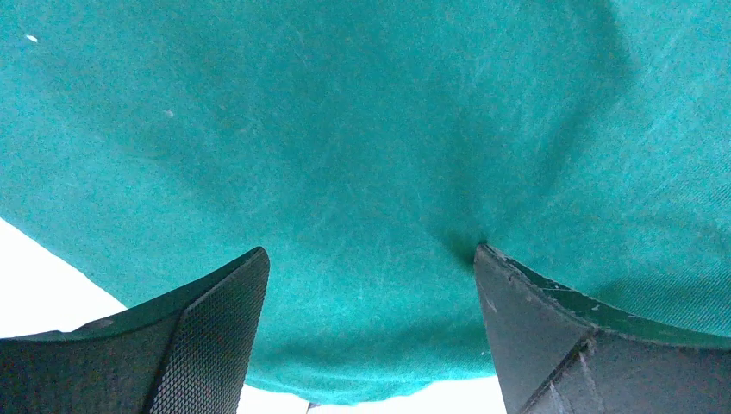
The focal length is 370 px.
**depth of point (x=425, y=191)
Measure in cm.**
Close to 13.4cm.

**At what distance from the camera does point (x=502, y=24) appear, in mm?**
Depth: 94mm.

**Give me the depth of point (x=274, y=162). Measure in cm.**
Roughly 14.0cm from the viewpoint.

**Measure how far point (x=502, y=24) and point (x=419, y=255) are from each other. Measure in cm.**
They're about 9.3cm apart.

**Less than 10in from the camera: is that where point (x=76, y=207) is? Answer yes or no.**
yes

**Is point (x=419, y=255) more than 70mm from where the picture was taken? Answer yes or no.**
yes

